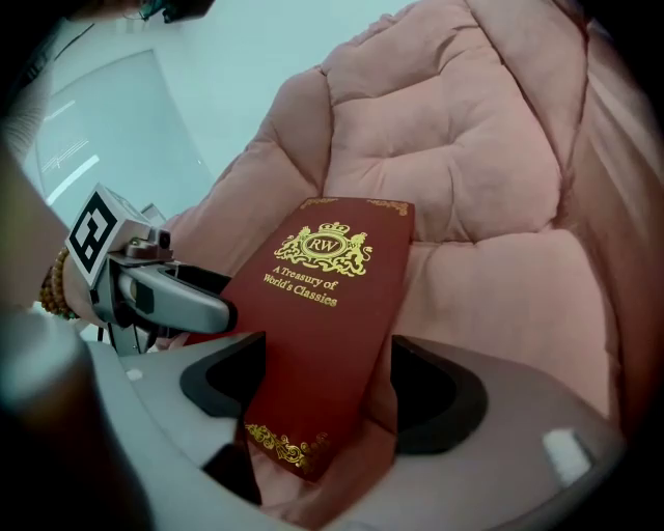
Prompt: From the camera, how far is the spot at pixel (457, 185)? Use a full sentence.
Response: The camera's distance to the spot at pixel (457, 185) comes out to 14.7 centimetres.

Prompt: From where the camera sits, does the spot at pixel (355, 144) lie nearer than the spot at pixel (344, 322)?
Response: No

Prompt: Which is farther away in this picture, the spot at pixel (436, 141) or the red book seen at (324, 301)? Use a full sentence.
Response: Comparing the red book seen at (324, 301) and the spot at pixel (436, 141), the more distant object is the spot at pixel (436, 141).

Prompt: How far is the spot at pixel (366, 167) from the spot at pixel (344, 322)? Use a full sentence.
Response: A straight line from the spot at pixel (366, 167) to the spot at pixel (344, 322) would be 25.6 centimetres long.

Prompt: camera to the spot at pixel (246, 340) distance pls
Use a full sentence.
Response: The range from the camera to the spot at pixel (246, 340) is 6.4 centimetres.

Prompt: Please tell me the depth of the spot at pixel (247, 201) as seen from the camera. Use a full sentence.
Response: Looking through the camera, the spot at pixel (247, 201) is about 22.6 centimetres away.

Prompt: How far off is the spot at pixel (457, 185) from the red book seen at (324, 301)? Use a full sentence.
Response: The real-world distance between the red book seen at (324, 301) and the spot at pixel (457, 185) is approximately 20.4 centimetres.

